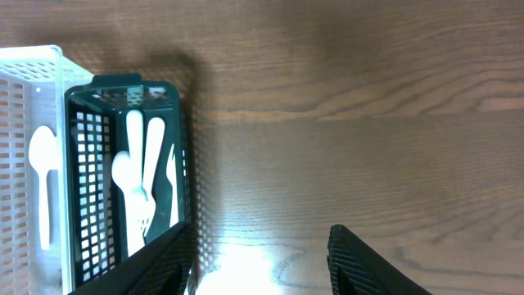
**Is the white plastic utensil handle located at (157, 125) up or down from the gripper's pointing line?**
down

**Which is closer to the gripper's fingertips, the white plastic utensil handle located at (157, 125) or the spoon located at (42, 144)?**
white plastic utensil handle

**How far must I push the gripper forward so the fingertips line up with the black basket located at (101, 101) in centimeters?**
23.8

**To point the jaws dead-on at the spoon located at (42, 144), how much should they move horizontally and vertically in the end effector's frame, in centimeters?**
30.0 to the left, 7.7 down

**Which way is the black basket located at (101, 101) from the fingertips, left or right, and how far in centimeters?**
19.2 to the left

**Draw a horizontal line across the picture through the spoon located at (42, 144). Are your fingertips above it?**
no

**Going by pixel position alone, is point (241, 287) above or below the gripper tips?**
below

